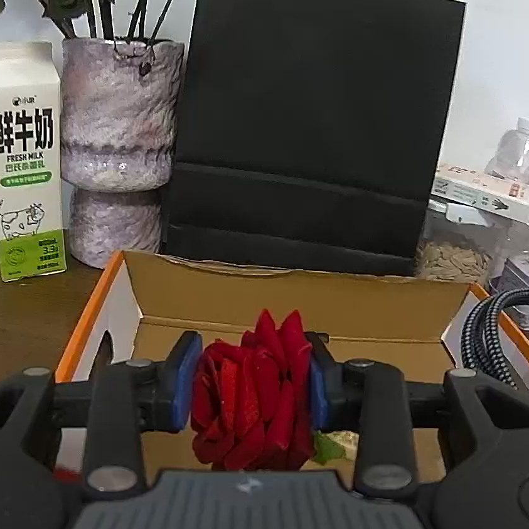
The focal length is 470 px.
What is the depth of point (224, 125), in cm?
43.3
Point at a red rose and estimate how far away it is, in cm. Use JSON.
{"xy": [251, 418], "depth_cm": 11.7}
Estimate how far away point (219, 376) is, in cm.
12.5
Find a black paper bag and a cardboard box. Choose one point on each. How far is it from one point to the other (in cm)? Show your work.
Black paper bag: pixel (317, 90), depth ≈ 41.5 cm
Cardboard box: pixel (146, 297), depth ≈ 39.6 cm
Gap in the image plane ≈ 24.0 cm
Depth gap = 41.5 - 39.6 = 1.9 cm
Distance = sqrt(gap in the image plane^2 + depth gap^2) = sqrt(24.0^2 + 1.9^2) = 24.1 cm
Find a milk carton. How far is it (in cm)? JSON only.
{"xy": [21, 118], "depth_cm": 38.3}
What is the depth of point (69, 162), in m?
0.432
